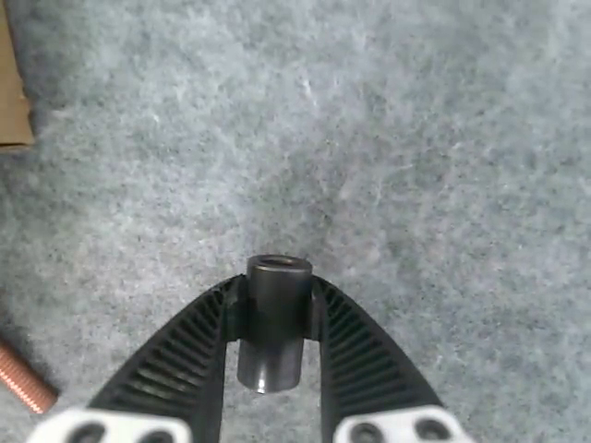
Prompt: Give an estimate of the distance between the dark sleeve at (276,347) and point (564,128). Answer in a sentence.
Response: That's roughly 113 mm.

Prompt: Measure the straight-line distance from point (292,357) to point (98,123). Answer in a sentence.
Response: My estimate is 96 mm.

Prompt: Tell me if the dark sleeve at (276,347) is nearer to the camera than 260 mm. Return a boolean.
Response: True

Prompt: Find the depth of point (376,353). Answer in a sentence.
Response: It's about 95 mm away.

